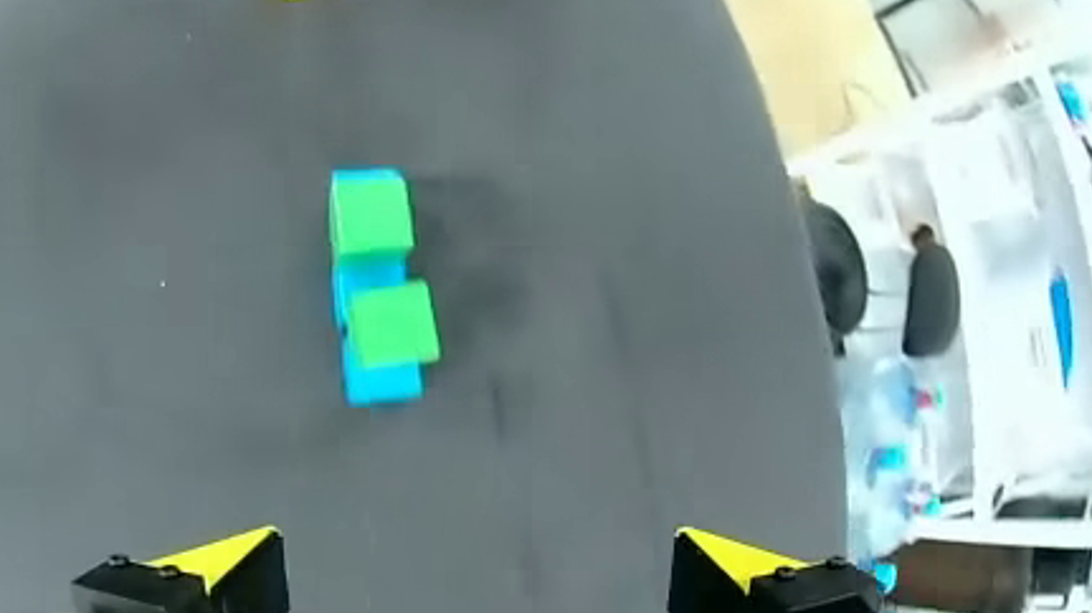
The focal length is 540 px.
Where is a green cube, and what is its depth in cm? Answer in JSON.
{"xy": [388, 317], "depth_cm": 20.1}
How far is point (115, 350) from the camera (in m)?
0.21
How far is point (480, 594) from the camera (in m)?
0.26
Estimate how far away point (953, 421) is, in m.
1.16
